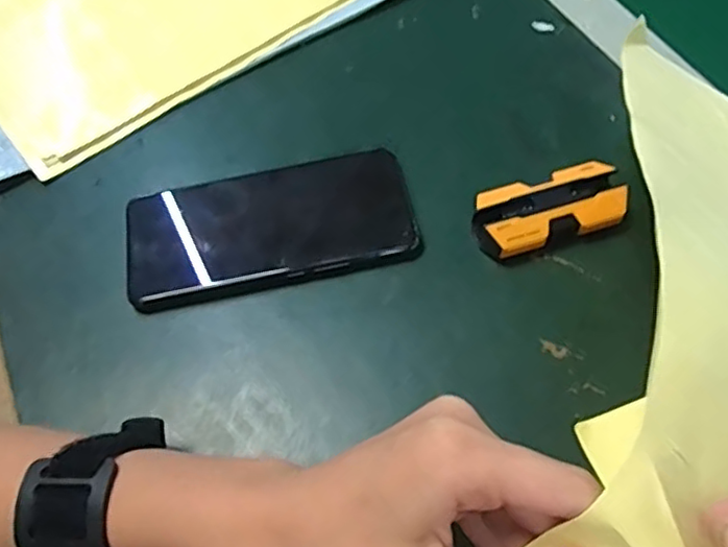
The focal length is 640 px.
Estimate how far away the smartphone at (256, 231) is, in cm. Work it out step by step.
Edge pixels: (127, 261), (412, 202)
Actual size parallel to the image plane ≈ 16.0 cm
Apparent size = √((412 - 127)² + (261 - 202)²) = 291 px
Distance = focal length × actual size / apparent size = 640 × 16.0 / 291 = 35.2 cm
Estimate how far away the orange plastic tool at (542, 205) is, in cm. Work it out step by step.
Edge pixels: (475, 233), (627, 184)
Actual size parallel to the image plane ≈ 8.5 cm
Apparent size = √((627 - 475)² + (233 - 184)²) = 160 px
Distance = focal length × actual size / apparent size = 640 × 8.5 / 160 = 34.0 cm
